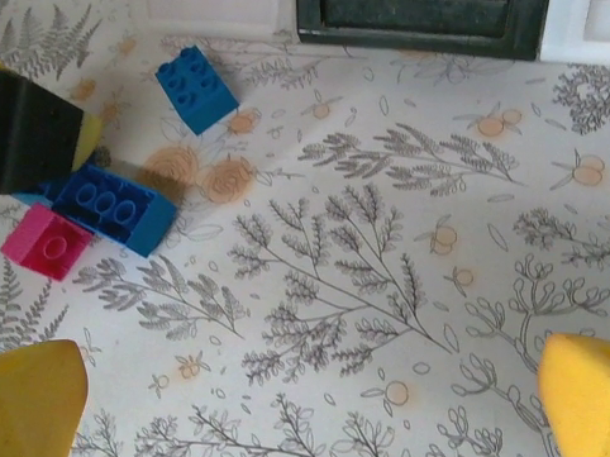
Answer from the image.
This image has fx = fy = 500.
Is more or less of the floral cloth at <399, 215> found on the photo's left half than on its right half?
Less
Which half of the picture (right or left) would you mask so that the part of the floral cloth at <399, 215> disappears?
Right
